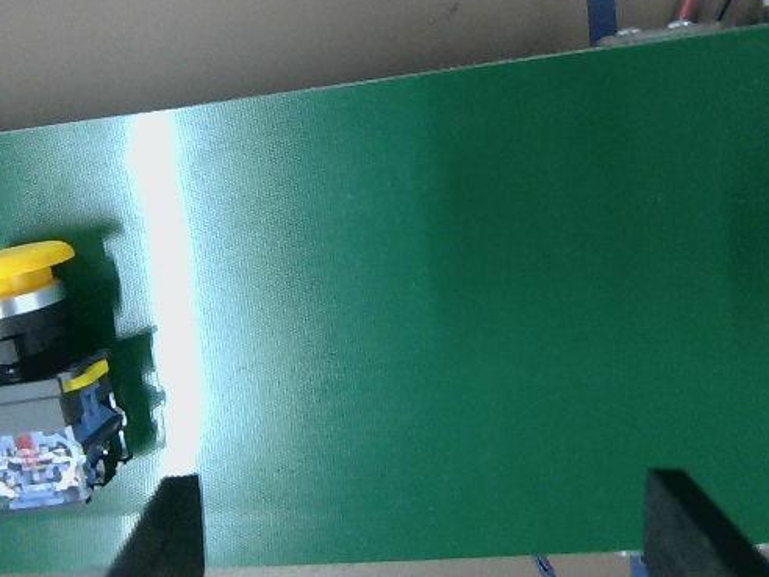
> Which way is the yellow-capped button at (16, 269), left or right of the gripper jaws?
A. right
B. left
B.
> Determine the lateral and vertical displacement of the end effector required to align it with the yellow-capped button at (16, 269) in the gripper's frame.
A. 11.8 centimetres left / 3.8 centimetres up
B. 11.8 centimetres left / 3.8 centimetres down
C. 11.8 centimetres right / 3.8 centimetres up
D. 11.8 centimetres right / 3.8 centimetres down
A.
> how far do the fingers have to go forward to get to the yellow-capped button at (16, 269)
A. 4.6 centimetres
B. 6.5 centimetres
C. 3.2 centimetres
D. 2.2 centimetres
B.
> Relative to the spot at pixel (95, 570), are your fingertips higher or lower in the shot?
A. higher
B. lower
A.
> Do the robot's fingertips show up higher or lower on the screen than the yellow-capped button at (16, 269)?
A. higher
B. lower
B.
